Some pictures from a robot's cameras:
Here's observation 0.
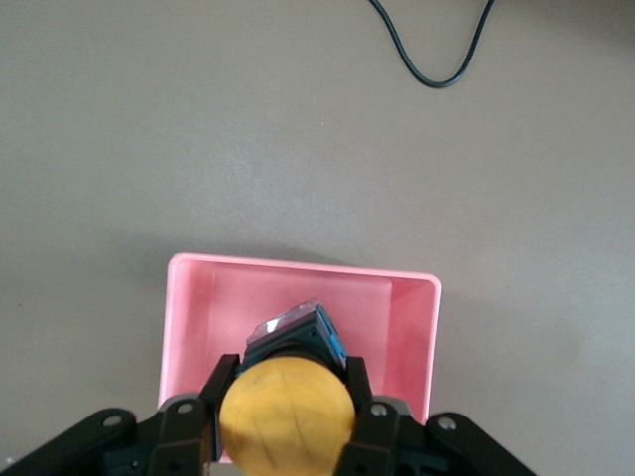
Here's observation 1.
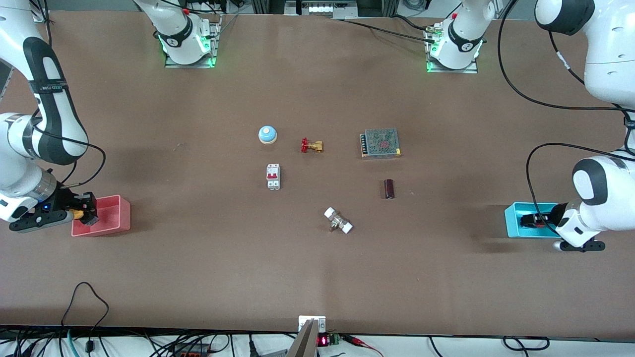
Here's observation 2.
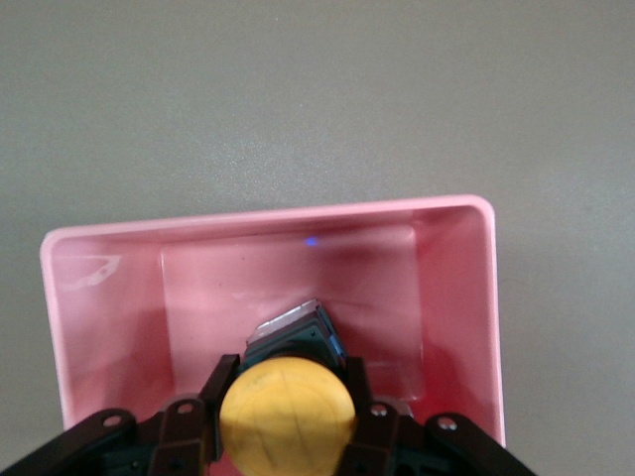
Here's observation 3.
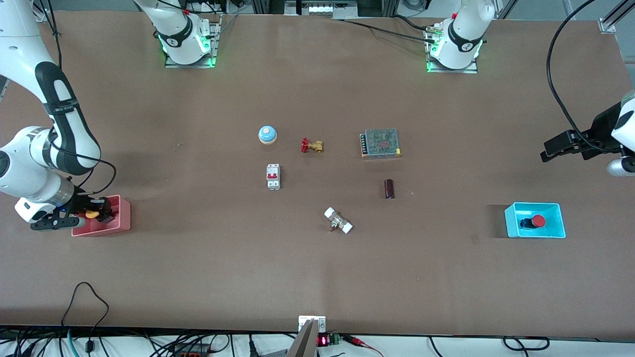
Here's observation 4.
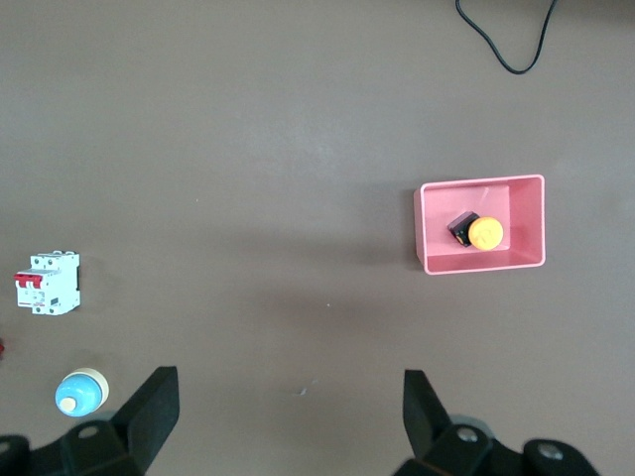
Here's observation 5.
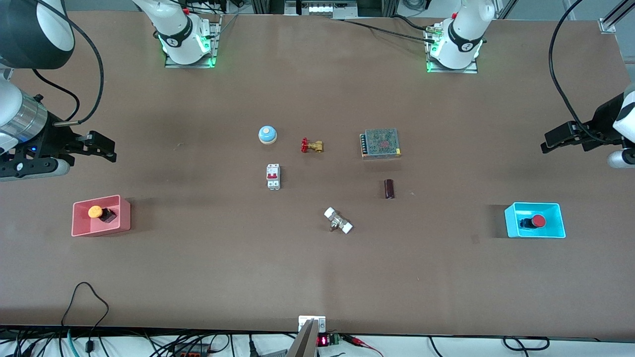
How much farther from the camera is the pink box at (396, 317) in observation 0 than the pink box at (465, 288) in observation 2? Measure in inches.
4.7 inches.
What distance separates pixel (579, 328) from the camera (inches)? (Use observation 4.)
Approximately 21.1 inches.
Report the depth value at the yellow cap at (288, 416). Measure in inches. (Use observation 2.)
Approximately 4.2 inches.
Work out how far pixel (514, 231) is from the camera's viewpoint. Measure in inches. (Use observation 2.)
Approximately 7.5 inches.
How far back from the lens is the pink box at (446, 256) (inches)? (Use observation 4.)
Approximately 20.3 inches.
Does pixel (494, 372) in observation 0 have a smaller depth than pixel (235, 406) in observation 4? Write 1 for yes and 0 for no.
1
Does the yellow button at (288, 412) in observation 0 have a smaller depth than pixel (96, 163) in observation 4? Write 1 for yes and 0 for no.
1
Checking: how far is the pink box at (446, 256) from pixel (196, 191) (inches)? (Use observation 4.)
Approximately 13.7 inches.
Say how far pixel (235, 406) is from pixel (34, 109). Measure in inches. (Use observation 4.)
Approximately 19.3 inches.
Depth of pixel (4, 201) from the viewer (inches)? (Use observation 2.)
Approximately 7.5 inches.
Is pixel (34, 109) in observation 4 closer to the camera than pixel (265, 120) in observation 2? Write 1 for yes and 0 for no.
0
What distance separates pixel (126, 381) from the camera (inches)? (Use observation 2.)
Approximately 6.0 inches.
